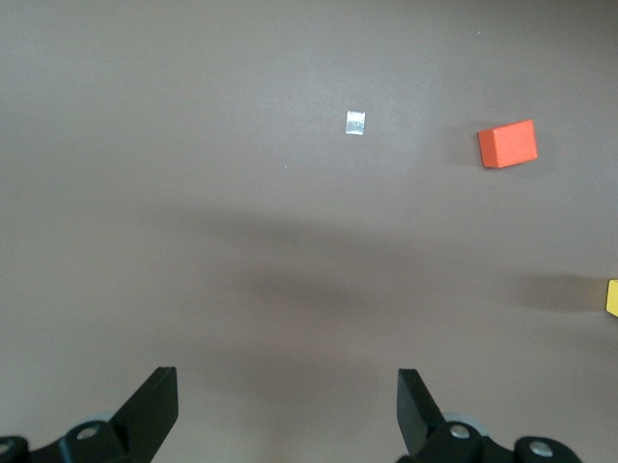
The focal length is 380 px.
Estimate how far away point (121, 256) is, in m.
0.562
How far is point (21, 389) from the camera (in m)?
0.619
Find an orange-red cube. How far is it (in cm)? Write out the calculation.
Position in the image: (507, 145)
Edge pixels: (504, 126), (513, 164)
Apparent size = sqrt((513 - 504)^2 + (164 - 126)^2) = 39 px
Physical size ≈ 4.9 cm
Distance from the camera = focal length * physical size / apparent size = 380 * 4.9 / 39 = 47.7 cm
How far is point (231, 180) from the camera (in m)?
0.532
